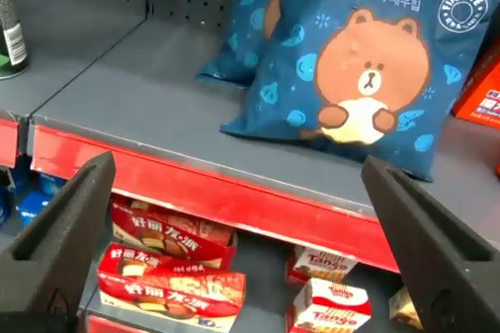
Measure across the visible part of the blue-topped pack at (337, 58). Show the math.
Real size ≈ 15.3 cm
Opposite edges: (269, 42), (459, 88)
Size in the image = sqrt((459 - 269)^2 + (88 - 42)^2) = 195 px
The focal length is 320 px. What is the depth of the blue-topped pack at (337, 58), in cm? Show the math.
Distance = focal length * real size / size in the image = 320 * 15.3 / 195 = 25.1 cm
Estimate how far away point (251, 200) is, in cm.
26.2
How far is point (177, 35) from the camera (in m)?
0.425
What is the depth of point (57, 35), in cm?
38.3
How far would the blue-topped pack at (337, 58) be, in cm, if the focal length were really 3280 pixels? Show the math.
Distance = focal length * real size / size in the image = 3280 * 15.3 / 195 = 257.4 cm
